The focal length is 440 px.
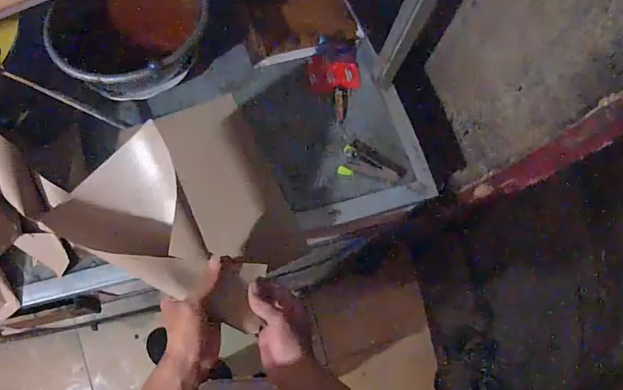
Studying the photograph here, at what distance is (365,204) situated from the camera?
2.131ft

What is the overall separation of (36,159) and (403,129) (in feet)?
1.822

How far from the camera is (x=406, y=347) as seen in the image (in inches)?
56.97

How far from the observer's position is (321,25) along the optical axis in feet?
2.383

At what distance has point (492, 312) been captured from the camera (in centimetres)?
151.6

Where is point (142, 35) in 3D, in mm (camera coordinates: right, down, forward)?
(-245, -252, 604)

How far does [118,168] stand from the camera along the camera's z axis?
0.422 metres

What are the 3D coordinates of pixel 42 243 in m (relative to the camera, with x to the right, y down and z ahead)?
(-0.389, 0.067, 0.545)

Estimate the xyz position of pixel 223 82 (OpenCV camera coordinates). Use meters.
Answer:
(-0.131, -0.178, 0.659)

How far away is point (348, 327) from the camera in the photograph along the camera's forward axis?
1.453 m

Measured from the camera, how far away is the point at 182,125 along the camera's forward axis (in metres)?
0.628

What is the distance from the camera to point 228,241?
0.592 metres

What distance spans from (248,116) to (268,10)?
0.722 feet

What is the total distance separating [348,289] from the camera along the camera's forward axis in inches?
55.72
